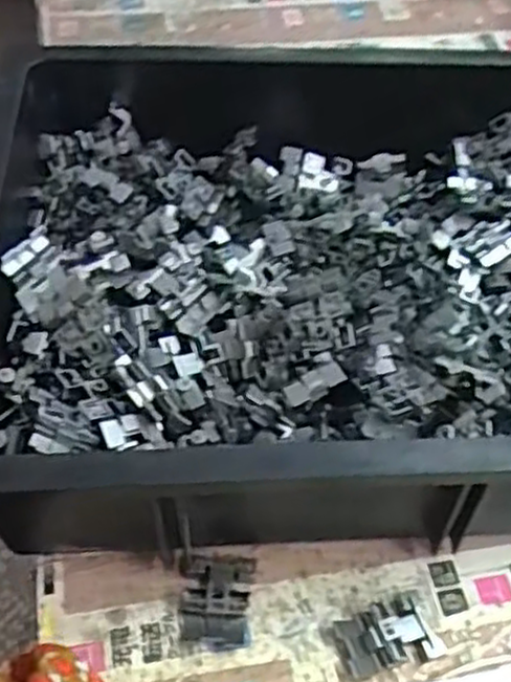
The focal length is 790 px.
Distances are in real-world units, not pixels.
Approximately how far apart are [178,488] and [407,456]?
0.09 metres

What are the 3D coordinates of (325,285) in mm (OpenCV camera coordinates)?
(35, -27, 401)

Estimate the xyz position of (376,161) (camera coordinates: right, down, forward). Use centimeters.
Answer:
(8.0, -11.6, 52.9)

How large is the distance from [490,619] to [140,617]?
163mm

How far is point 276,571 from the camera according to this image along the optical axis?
370 mm

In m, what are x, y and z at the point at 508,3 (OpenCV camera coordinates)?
(0.236, -0.312, 0.759)

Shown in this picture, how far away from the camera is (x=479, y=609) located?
1.171ft

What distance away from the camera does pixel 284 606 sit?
0.36 m

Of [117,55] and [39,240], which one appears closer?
[39,240]

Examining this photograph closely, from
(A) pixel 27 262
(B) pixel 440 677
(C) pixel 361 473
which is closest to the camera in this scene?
(C) pixel 361 473

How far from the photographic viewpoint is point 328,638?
0.35 metres

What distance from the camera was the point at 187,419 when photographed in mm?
358

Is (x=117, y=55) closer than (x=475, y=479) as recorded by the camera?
No

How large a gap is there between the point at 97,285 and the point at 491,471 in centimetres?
22.6

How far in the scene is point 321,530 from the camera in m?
0.38

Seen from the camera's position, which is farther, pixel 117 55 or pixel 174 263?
pixel 117 55

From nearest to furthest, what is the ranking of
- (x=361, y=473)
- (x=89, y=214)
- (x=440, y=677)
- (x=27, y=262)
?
(x=361, y=473) → (x=440, y=677) → (x=27, y=262) → (x=89, y=214)

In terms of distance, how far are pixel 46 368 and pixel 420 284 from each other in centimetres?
21.1

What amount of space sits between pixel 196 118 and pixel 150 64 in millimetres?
47

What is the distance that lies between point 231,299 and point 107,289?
0.07m

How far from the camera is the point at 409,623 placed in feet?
1.13

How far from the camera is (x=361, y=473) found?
29.9cm

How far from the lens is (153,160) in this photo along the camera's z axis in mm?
496
